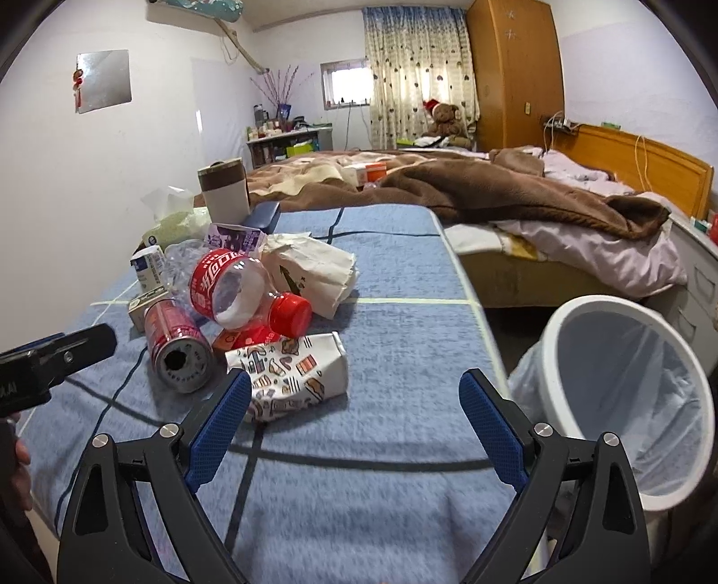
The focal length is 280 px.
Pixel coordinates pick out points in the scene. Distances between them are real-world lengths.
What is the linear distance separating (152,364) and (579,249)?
2.617 ft

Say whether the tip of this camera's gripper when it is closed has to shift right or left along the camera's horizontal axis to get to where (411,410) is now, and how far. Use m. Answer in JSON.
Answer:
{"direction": "right", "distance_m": 0.037}

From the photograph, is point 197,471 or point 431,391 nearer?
point 197,471

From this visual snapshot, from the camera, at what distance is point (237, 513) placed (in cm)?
11.0

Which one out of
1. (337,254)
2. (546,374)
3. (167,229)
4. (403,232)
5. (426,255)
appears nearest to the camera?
(546,374)

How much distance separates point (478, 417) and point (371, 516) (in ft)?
0.259

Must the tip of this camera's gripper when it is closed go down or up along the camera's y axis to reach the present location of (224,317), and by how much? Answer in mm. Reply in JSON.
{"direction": "up", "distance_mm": 23}

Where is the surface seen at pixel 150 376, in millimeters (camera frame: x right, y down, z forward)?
(-185, 70, 198)

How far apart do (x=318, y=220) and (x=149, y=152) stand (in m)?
1.500

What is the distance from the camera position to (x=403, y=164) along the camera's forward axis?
975 mm

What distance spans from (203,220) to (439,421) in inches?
20.14

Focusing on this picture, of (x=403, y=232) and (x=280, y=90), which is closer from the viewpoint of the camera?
(x=403, y=232)

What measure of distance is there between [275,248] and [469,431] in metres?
0.203

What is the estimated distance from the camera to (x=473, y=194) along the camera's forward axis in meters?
0.630

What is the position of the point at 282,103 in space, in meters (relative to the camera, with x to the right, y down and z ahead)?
(-0.688, -1.943, 2.199)

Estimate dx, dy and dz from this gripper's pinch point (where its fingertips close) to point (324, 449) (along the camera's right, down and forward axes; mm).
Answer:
(-17, 52, 17)

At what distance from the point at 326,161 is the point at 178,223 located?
65.3 cm

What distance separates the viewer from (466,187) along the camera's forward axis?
0.631m

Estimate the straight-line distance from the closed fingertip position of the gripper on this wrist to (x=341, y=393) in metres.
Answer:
0.058

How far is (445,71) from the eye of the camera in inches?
70.86

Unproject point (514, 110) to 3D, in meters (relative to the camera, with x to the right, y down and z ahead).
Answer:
(1.149, -1.331, 1.356)

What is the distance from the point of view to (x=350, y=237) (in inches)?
15.01

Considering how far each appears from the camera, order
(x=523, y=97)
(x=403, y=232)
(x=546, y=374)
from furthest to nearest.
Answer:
(x=523, y=97), (x=403, y=232), (x=546, y=374)

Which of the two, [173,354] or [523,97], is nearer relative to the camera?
[173,354]

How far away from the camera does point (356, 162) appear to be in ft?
4.106

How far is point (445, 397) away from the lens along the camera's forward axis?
0.550 feet

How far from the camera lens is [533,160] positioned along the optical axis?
31.85 inches
